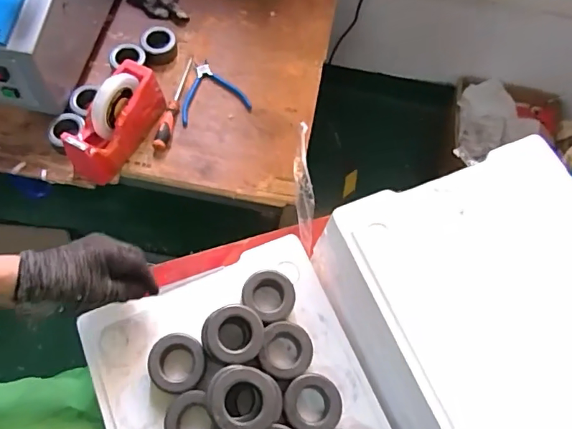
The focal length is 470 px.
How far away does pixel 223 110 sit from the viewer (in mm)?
893

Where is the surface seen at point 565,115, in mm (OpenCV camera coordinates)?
(862, -305, 1528)

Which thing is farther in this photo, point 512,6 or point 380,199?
point 512,6

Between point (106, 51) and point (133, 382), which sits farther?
point (106, 51)

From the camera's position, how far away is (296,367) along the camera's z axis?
0.511 m

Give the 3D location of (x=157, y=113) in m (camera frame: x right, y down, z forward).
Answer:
(-0.236, -0.185, 0.853)

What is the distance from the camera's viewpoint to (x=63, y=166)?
2.643 feet

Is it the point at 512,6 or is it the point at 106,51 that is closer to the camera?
the point at 106,51

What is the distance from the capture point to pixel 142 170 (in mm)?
824

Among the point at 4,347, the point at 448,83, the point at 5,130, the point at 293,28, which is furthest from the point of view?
the point at 448,83

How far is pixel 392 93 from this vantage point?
162.0 centimetres

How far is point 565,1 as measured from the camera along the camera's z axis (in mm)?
1310

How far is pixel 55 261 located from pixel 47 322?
101.2 cm

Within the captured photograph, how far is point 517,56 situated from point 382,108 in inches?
16.38

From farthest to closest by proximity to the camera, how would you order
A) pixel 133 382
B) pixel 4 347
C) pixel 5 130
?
pixel 4 347 > pixel 5 130 > pixel 133 382

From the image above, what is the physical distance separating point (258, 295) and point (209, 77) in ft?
1.677

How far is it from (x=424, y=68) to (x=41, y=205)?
1.309m

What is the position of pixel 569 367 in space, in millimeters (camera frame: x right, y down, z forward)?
(290, 157, 507)

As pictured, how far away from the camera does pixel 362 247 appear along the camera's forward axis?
20.48 inches

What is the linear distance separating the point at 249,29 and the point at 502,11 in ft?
2.671

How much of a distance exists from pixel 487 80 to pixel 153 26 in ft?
3.443

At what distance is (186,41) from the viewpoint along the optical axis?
3.094 feet

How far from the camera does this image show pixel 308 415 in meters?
0.514
